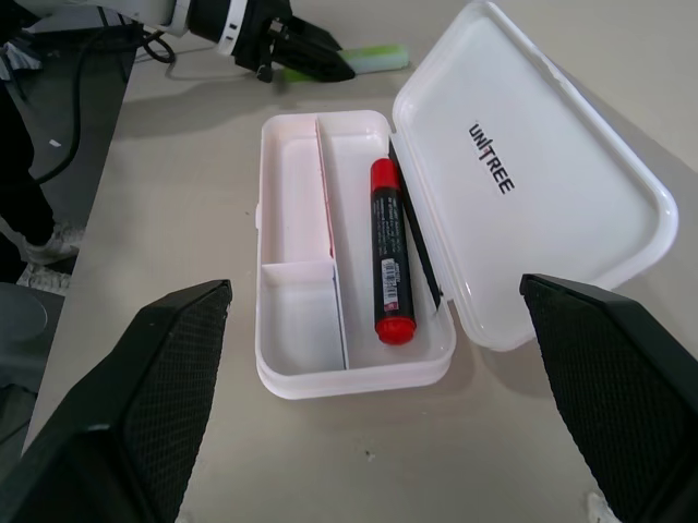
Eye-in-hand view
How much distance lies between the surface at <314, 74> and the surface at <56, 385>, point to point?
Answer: approx. 11.1 inches
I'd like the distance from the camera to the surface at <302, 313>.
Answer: approx. 8.1 inches
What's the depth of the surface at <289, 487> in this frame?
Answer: approx. 6.1 inches
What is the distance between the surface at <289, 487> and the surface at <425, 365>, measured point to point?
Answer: approx. 2.7 inches
